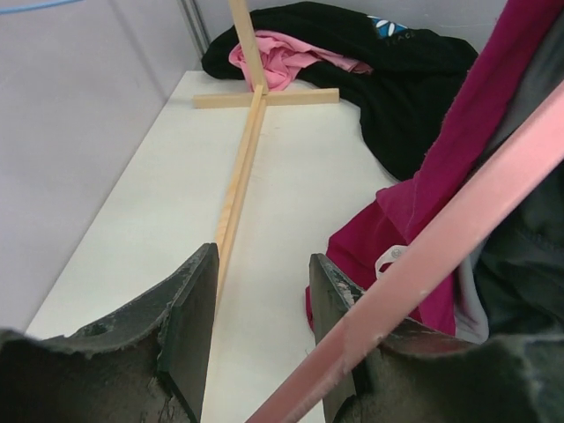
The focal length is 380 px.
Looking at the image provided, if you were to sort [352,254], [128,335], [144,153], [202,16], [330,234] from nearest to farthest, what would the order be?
[128,335]
[352,254]
[330,234]
[144,153]
[202,16]

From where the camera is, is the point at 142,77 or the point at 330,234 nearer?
the point at 330,234

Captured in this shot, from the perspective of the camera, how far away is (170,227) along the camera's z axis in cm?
57.6

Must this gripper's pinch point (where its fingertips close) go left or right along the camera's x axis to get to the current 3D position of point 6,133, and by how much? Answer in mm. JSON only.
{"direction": "left", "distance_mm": 341}

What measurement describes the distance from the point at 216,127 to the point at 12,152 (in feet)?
1.049

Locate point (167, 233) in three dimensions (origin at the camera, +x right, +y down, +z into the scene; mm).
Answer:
(-173, 34, 569)

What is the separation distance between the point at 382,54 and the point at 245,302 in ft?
2.106

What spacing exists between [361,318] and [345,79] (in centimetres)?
64.4

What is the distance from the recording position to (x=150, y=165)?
2.161 ft

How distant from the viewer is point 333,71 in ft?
2.189

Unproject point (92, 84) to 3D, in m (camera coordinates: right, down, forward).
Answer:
(-0.295, -0.198, 0.578)

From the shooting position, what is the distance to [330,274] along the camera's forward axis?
11.5 cm

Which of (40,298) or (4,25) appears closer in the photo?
(4,25)

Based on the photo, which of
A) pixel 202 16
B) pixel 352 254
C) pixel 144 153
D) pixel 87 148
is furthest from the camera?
pixel 202 16

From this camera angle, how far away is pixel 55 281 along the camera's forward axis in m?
0.556

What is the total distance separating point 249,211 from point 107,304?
23.9 centimetres

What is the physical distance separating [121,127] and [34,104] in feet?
0.530

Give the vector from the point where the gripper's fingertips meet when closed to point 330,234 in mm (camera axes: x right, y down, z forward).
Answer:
(72, 13, 376)

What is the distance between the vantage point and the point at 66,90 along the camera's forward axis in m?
0.536

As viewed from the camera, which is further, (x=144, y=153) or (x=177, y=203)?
(x=144, y=153)

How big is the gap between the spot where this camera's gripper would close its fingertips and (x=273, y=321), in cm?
6.7

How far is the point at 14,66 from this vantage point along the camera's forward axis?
0.462 meters

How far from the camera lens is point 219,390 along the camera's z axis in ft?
0.158

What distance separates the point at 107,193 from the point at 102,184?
18 mm

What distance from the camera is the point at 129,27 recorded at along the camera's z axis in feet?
2.080

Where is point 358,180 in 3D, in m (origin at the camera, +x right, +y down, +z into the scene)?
(0.112, -0.046, 0.567)

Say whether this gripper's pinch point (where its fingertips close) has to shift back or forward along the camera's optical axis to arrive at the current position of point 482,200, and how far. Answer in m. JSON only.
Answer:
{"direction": "back", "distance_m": 0.089}
